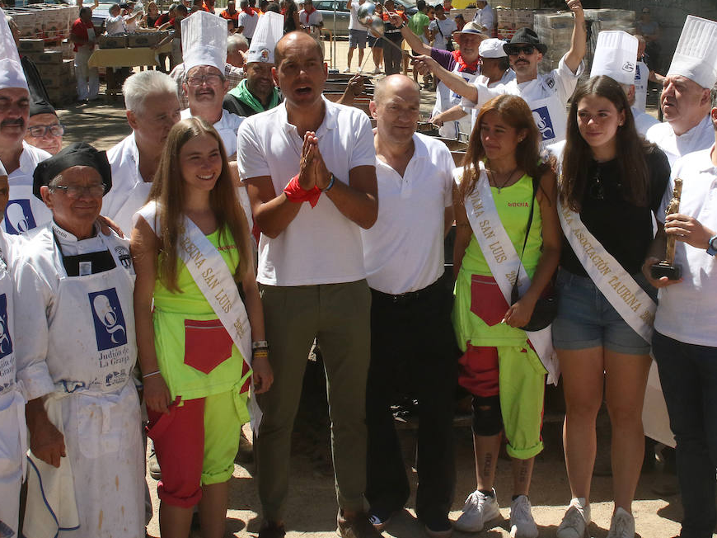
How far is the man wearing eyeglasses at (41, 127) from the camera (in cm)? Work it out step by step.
Edges: (45, 101), (45, 151)
True span ≈ 24.2 cm
Span in the image = 151 - 101 = 50 px
Focal length ≈ 890 px
Distance from the camera = focal length × true span / span in the image = 890 × 24.2 / 50 = 430.8 cm
